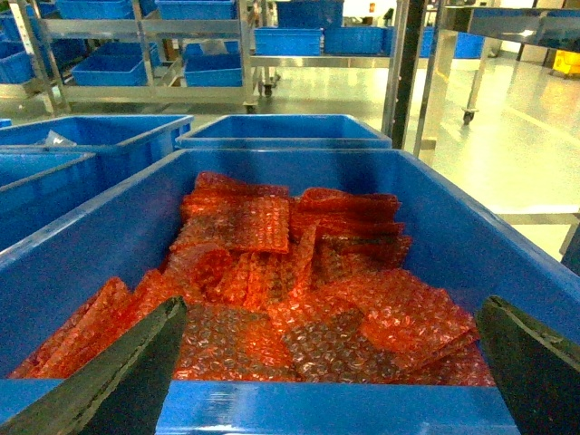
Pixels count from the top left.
Range to the point at 44,403, in mm? Just the number.
63

Given 580 mm, is the point at 320,333 nearer the camera than that?
Yes

Say which is more distant from the camera: the point at 101,316 or the point at 317,230.
point at 317,230

Depth estimate for the point at 130,343, please. Use mm. Just the number.
78

Which one is closer to the lens, the point at 103,169 or the point at 345,234, in this image?
point at 345,234

dist the point at 44,403 to the point at 101,316, in mm? Just the number.
235

